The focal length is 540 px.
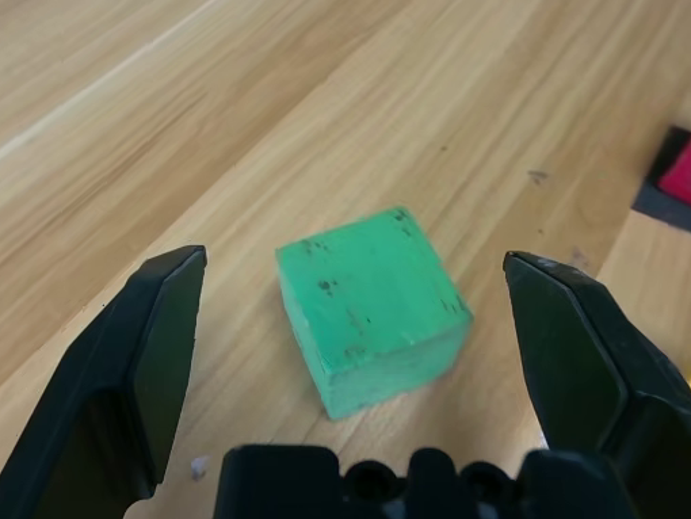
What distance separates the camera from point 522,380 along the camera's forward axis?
167mm

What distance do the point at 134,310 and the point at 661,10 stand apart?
0.305 meters

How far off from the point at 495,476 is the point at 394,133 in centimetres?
18.1

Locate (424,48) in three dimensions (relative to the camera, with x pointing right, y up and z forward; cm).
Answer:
(3.8, 10.4, 25.8)

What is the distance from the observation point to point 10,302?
17.7 centimetres

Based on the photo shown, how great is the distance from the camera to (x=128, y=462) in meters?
0.082

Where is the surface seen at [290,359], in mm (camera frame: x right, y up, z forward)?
(-18, -32, 169)

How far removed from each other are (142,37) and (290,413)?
0.208m

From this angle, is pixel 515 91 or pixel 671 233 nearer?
pixel 671 233

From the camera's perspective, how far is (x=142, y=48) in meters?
0.256

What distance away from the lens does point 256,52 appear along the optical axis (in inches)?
10.04

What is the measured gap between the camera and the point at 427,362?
14.8 centimetres

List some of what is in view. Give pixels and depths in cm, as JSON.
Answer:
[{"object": "green block", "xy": [370, 308], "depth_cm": 13.6}]

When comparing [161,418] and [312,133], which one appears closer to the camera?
[161,418]

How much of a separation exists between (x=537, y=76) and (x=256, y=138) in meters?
0.134

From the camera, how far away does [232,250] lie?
0.191 meters

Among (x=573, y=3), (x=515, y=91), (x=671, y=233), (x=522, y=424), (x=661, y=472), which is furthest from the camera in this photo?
(x=573, y=3)

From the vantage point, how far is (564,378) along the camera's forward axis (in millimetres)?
96
